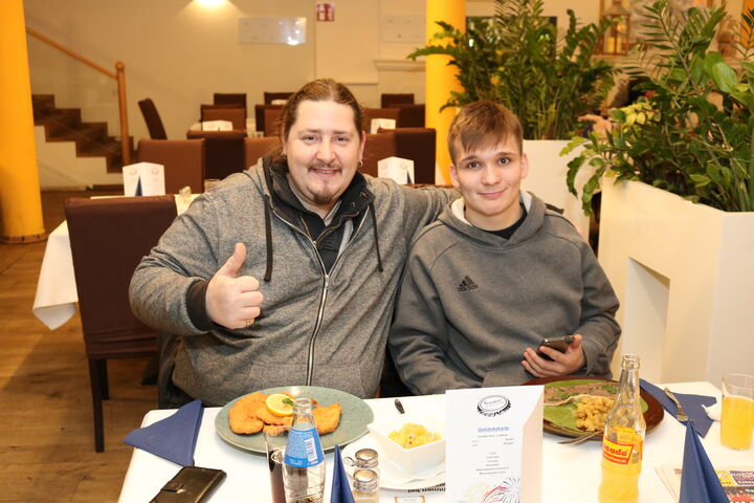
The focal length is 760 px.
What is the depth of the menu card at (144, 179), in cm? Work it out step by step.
Edges: (122, 179), (165, 179)
Actual size ≈ 20.7 cm
Apparent size = 165 − 122 = 43 px
Depth = focal length × actual size / apparent size = 760 × 20.7 / 43 = 365.9 cm
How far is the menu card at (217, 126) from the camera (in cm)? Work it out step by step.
Edges: (201, 125), (232, 125)
Actual size ≈ 27.9 cm
Apparent size = 232 − 201 = 31 px
Depth = focal length × actual size / apparent size = 760 × 27.9 / 31 = 684.0 cm
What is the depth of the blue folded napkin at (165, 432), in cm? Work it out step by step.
Edges: (124, 439), (197, 439)
Actual size ≈ 13.6 cm
Apparent size = 197 − 124 = 73 px
Depth = focal length × actual size / apparent size = 760 × 13.6 / 73 = 141.6 cm
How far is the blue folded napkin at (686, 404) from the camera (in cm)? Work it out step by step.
Edges: (640, 383), (716, 401)
Actual size ≈ 16.2 cm
Apparent size = √((716 − 640)² + (401 − 383)²) = 78 px
Depth = focal length × actual size / apparent size = 760 × 16.2 / 78 = 157.8 cm
